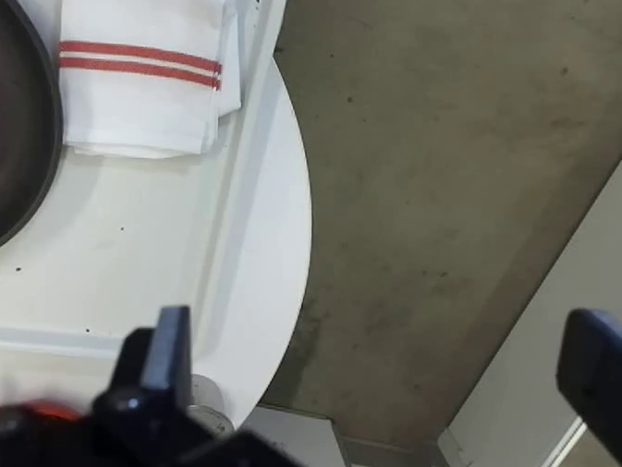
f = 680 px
Question: Length of the straight line joining the surface at column 583, row 187 and the surface at column 286, row 136 (feet)?
Answer: The distance is about 3.8ft.

Question: Taking 8.5ft as the threshold, is the surface at column 468, row 339 beyond it from the camera?
Answer: no

Question: So how far away from us is the surface at column 583, row 187 in this picture (feet)?
Answer: 5.3ft.

Question: is the surface at column 521, row 87 more distant from the lens than the surface at column 371, row 439
Answer: no

Question: Which is at a greater distance from the camera, the surface at column 9, row 43 or the surface at column 357, row 60?
Answer: Farther: the surface at column 357, row 60

Question: Estimate the distance from the camera to the surface at column 286, row 136. Measure in feet.
Answer: The depth is 2.2ft.

